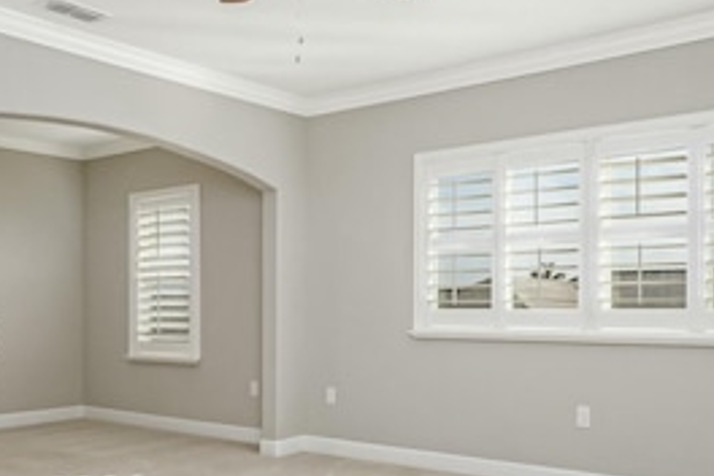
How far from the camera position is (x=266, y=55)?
17.9 feet

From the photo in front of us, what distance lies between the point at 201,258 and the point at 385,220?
1.97 metres

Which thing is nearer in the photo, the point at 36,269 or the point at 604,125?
the point at 604,125

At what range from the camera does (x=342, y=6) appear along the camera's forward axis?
4590 mm

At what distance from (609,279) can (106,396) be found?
16.3 feet

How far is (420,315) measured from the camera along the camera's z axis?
19.4ft

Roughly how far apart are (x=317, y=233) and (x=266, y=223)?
0.40 metres

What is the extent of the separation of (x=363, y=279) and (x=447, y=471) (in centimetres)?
149

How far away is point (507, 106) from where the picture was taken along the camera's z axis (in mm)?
5624

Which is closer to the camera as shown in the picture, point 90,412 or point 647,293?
point 647,293

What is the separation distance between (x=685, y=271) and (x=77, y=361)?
18.8ft

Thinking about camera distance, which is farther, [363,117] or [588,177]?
[363,117]

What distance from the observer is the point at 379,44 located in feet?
17.2

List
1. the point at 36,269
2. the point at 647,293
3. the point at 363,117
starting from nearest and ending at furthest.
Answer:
the point at 647,293 → the point at 363,117 → the point at 36,269

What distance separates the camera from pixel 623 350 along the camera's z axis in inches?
198

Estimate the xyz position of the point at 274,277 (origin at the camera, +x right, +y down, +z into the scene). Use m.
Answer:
(-0.62, 0.30, 6.34)

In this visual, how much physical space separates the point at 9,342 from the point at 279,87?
3567 mm

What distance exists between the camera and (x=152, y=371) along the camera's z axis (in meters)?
7.63

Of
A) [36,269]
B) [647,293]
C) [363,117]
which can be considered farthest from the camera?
[36,269]

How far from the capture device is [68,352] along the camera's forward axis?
8.13 meters

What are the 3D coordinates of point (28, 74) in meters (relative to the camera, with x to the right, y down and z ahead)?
(-1.82, -0.89, 4.77)

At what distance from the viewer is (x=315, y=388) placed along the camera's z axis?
6485 mm

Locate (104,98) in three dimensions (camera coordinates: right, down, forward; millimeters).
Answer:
(-1517, -822, 5163)
